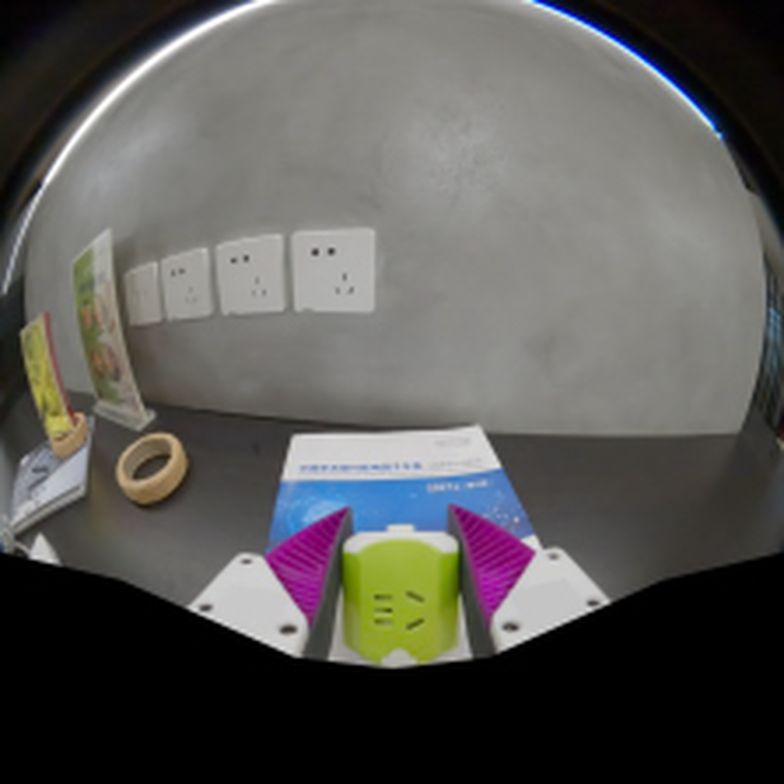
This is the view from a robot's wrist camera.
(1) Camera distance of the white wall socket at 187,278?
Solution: 0.301 m.
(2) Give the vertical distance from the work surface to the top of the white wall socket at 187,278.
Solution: 0.220 m.
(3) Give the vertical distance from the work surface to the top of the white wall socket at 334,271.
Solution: 0.227 m.
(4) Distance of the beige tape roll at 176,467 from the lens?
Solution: 0.263 m.
